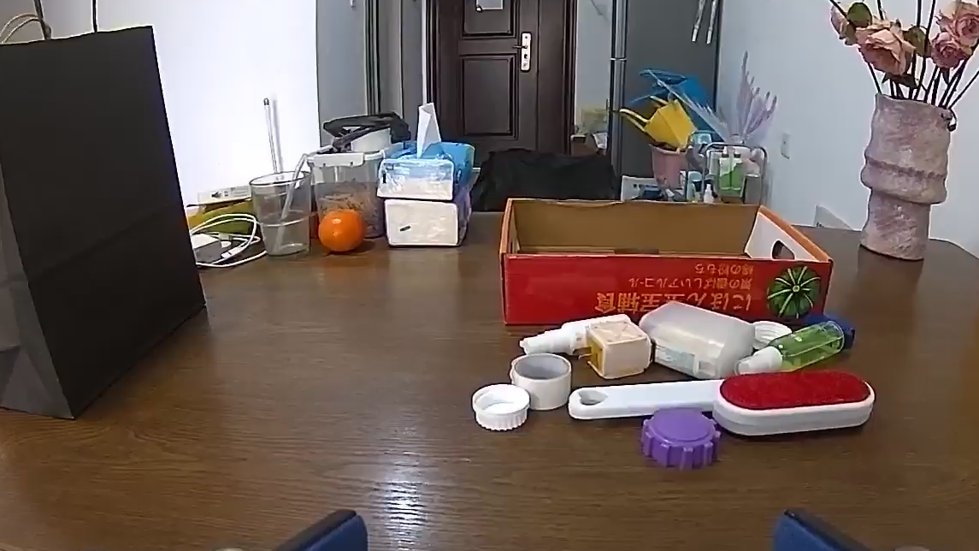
### Would the purple cap at [677, 437] get closer to the centre if the camera's view shifted right?
yes

### If this image were displayed mirrored, would the purple cap at [677, 437] show up on the left or right half?
left

### Suppose the image is mirrored top-to-bottom; is the purple cap at [677, 437] then positioned higher in it than the white bottle at [573, 337]?
yes

